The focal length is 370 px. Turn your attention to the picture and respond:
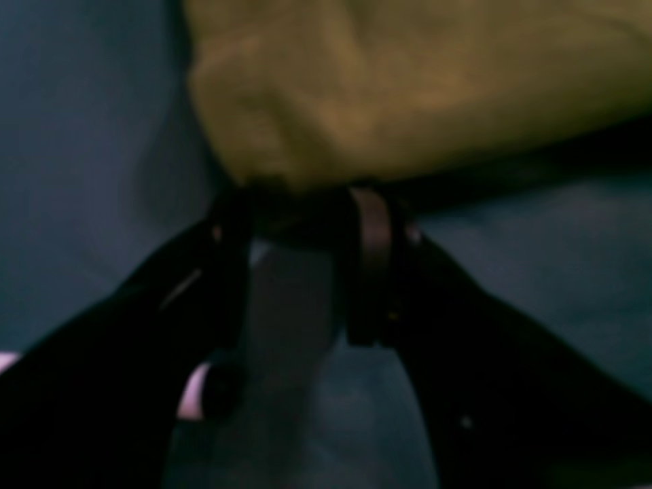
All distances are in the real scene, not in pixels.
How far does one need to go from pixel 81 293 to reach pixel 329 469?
0.110 meters

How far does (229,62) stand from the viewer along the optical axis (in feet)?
0.350

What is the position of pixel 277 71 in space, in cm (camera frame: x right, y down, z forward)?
(-1.4, -4.8, 10.3)

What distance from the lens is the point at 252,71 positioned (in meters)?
0.105

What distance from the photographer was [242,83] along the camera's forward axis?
0.105 meters

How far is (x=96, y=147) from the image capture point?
135mm

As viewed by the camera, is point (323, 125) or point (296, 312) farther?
point (296, 312)

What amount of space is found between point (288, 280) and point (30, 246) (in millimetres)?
106

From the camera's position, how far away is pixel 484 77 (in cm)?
9.4

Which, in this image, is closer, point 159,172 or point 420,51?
point 420,51

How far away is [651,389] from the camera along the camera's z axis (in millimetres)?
107

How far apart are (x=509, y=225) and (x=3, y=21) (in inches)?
8.13

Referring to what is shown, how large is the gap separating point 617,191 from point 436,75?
0.209 ft

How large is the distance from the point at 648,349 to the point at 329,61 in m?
0.121

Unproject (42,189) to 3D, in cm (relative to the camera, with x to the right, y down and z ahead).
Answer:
(-11.1, -2.1, 13.9)

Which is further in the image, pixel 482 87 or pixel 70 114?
pixel 70 114

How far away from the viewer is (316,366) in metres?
0.122

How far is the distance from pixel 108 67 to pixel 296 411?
0.468 feet

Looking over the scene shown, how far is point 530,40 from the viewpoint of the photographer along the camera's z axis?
0.303ft

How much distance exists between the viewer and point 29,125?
0.140m

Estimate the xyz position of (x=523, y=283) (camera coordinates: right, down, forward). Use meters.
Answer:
(0.059, 0.012, 0.114)
